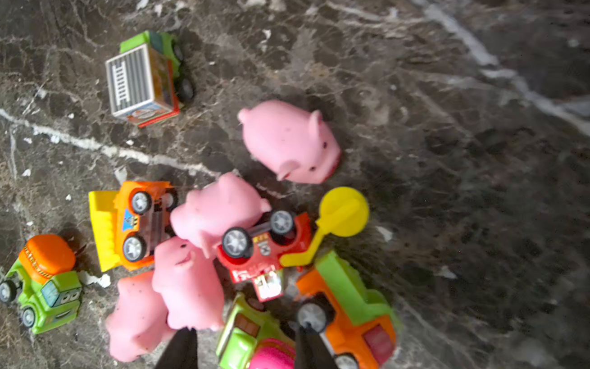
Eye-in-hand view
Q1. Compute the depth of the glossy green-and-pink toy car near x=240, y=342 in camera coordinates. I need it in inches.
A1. From the viewpoint of this photo, the glossy green-and-pink toy car near x=240, y=342 is 5.4 inches away.

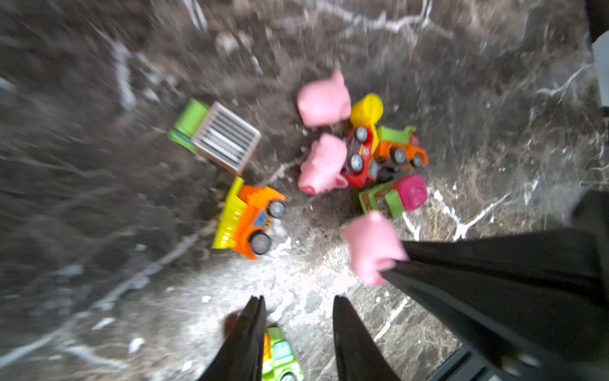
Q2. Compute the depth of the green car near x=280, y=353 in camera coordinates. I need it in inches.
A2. From the viewpoint of this photo, the green car near x=280, y=353 is 5.6 inches away.

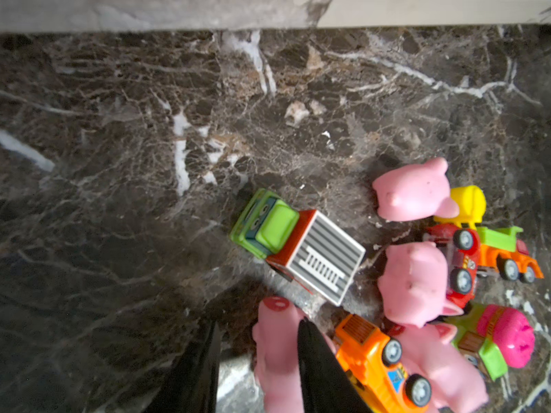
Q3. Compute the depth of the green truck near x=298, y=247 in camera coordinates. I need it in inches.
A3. From the viewpoint of this photo, the green truck near x=298, y=247 is 3.7 inches away.

